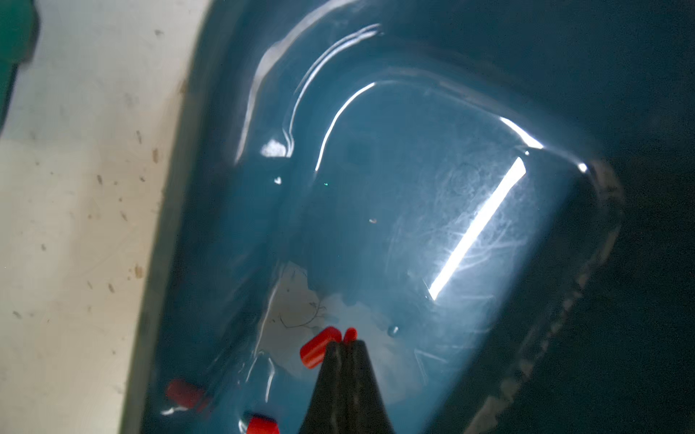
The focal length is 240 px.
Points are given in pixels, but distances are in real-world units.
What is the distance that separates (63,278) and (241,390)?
0.367 feet

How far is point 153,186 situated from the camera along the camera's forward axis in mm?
116

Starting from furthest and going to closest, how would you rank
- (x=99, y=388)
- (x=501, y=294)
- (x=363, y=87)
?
(x=99, y=388), (x=501, y=294), (x=363, y=87)

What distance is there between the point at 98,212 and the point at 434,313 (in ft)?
0.573

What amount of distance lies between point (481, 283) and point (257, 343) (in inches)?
4.69

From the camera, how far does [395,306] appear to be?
0.403ft

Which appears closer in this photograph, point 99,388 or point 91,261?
point 91,261

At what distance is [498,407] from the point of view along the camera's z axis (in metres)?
0.127

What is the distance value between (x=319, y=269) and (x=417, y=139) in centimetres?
7.2

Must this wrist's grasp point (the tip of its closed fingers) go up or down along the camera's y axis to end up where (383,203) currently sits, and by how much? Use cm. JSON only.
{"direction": "up", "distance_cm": 5.6}

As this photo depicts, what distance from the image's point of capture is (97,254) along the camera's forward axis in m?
0.126

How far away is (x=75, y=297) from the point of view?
13.2cm

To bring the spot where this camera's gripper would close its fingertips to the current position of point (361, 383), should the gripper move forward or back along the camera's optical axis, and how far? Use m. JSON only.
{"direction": "back", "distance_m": 0.024}

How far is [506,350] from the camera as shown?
0.125 meters

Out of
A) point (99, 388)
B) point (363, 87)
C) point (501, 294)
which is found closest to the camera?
point (363, 87)

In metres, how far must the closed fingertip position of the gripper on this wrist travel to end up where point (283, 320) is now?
0.046

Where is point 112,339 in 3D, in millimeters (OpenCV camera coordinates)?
(-134, 66, 138)

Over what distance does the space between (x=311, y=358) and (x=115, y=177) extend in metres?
0.128

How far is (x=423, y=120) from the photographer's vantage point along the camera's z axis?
0.317 ft

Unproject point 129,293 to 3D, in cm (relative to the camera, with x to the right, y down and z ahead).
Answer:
(-11.7, 3.9, 13.1)

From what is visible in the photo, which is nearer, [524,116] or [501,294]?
[524,116]

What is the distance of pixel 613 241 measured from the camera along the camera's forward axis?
10.2 centimetres

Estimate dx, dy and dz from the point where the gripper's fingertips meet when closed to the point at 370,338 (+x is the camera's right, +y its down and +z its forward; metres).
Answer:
(0.013, 0.010, 0.033)

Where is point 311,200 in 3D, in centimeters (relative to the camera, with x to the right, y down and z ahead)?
(-1.5, -0.6, 10.8)

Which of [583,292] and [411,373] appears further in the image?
[411,373]

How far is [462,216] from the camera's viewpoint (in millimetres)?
108

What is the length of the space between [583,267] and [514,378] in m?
0.063
